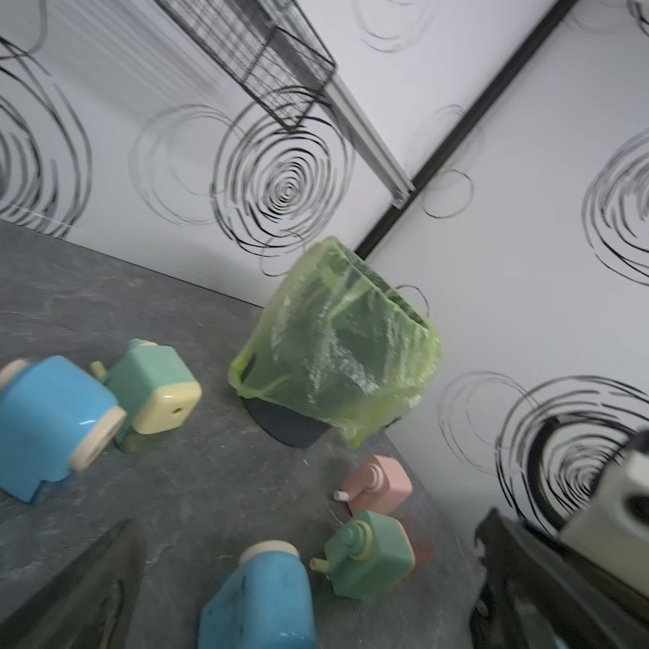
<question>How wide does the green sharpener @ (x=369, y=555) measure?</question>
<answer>3.8 in</answer>
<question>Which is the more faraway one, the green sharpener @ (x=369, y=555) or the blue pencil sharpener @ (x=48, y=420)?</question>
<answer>the green sharpener</answer>
